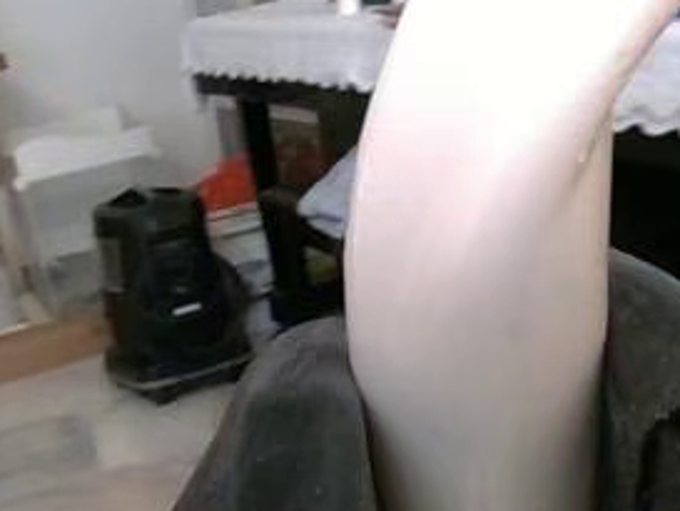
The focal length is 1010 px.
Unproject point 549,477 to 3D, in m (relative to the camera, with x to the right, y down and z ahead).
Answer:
(0.016, 0.017, 0.075)

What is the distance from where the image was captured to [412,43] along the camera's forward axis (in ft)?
0.232

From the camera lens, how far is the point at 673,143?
1.070m

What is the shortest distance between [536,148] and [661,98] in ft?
3.416

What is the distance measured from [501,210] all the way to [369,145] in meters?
0.011

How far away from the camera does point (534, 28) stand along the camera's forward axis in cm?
6.7

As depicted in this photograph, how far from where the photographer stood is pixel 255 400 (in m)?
0.080

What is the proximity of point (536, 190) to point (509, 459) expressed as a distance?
0.068 feet

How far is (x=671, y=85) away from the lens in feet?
3.376

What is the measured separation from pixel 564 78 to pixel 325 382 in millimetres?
27

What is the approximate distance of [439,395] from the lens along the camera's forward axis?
0.073m

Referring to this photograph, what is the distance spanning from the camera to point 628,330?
0.241ft

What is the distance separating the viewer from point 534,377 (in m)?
0.071

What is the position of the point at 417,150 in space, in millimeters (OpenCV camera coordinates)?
(5, -7, 70)

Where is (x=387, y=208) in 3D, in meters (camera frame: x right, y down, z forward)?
(0.003, -0.003, 0.071)

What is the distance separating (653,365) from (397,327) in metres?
0.018

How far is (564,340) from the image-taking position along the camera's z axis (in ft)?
0.232
